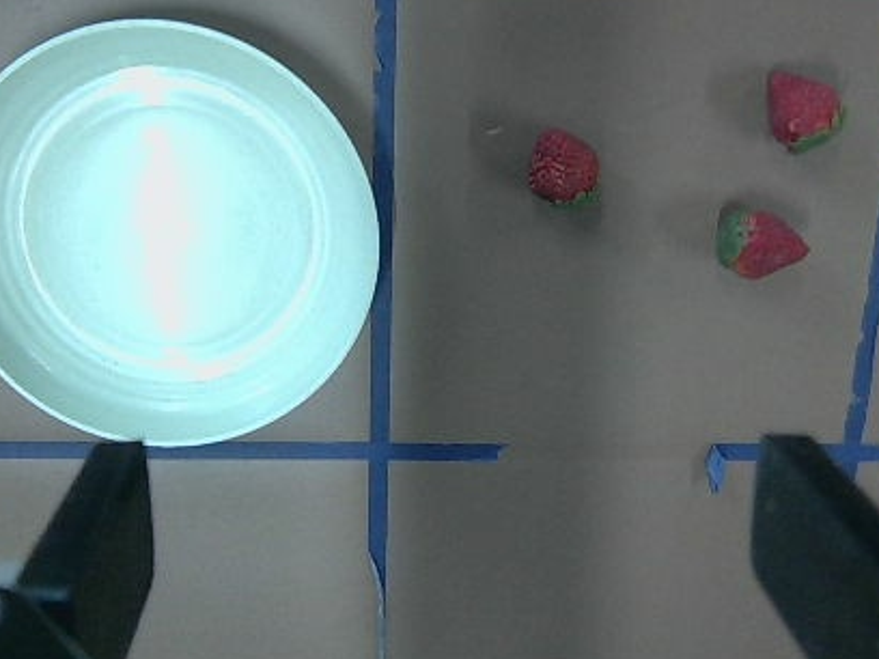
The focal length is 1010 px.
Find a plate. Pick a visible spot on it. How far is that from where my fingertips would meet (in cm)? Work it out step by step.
Where the fingertips would meet: pixel (449, 462), depth ~ 15.9 cm
Plate: pixel (158, 229), depth ~ 46.6 cm
Forward = object depth - fingertip depth = 46.6 - 15.9 = 30.7 cm
Right of the fingertips ~ -11.2 cm
Down from the fingertips ~ -3.3 cm
Distance = sqrt(forward**2 + right**2 + down**2) = sqrt(30.7**2 + (-11.2)**2 + (-3.3)**2) = 32.8 cm
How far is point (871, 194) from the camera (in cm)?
46.9
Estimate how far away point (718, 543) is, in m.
0.522
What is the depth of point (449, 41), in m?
0.448
